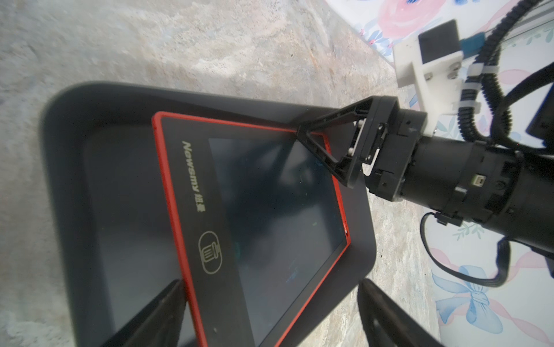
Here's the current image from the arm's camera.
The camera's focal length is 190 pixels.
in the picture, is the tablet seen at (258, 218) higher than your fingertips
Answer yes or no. Yes.
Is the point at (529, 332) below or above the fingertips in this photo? Below.
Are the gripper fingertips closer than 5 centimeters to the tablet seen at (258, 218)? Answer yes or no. No.
